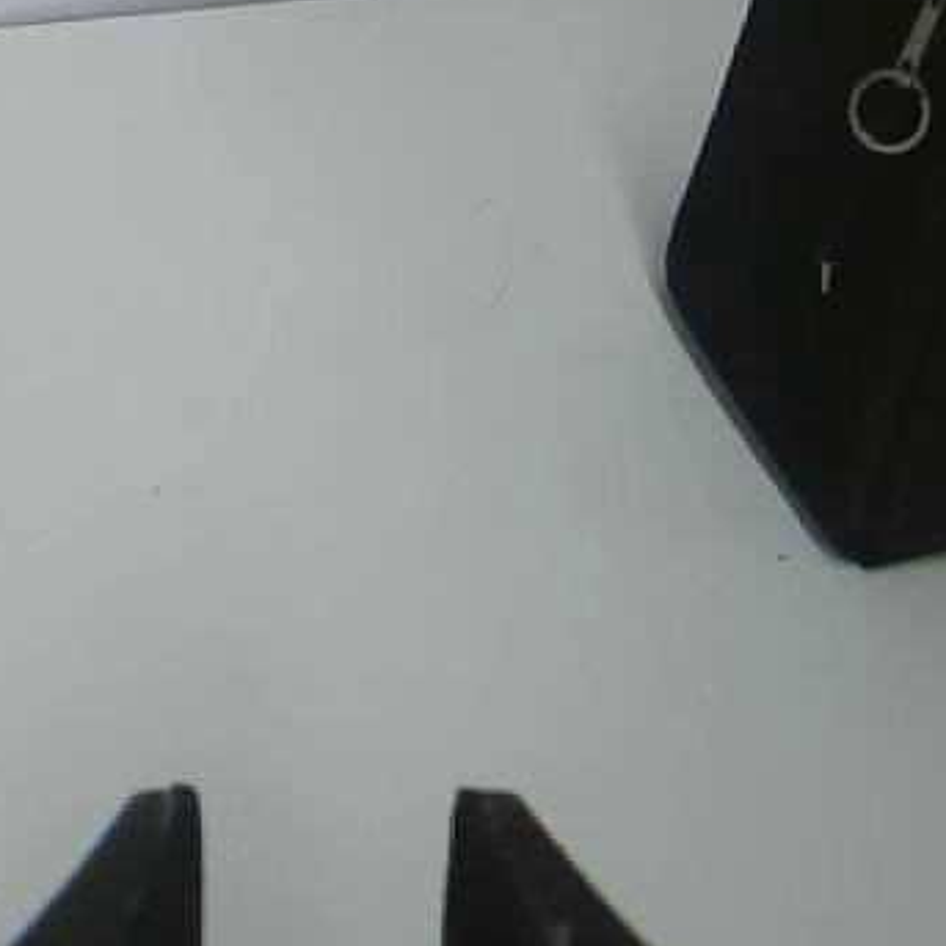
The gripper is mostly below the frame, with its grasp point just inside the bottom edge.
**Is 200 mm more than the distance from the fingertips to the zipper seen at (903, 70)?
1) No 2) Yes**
1

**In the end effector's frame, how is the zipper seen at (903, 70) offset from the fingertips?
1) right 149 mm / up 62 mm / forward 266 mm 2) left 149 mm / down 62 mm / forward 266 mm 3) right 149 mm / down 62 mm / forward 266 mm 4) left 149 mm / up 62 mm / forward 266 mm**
1

